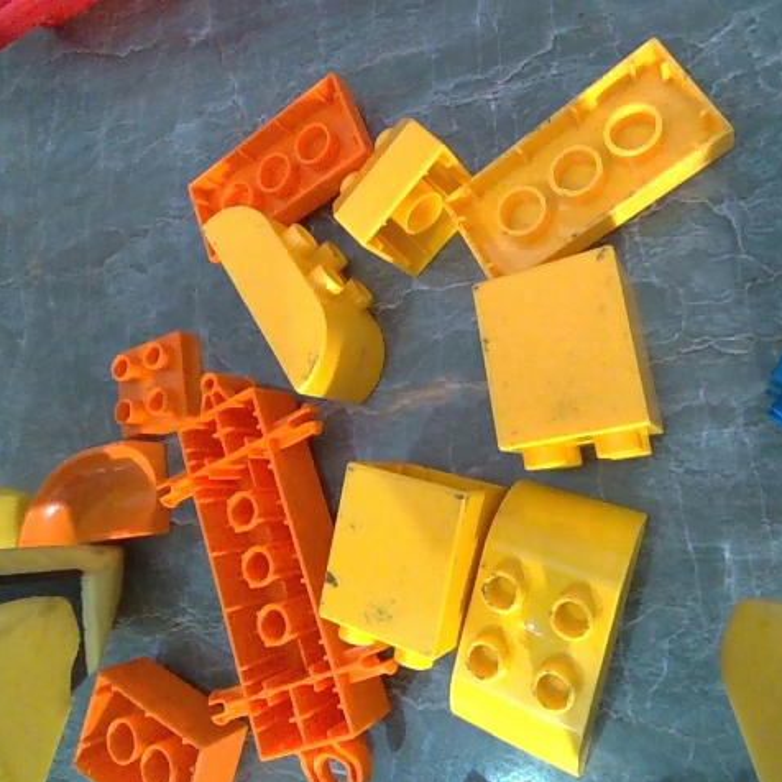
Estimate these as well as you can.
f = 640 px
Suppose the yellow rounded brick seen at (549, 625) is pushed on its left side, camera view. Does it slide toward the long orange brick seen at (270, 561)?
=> No
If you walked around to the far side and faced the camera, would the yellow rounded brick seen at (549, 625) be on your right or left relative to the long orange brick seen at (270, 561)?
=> Left
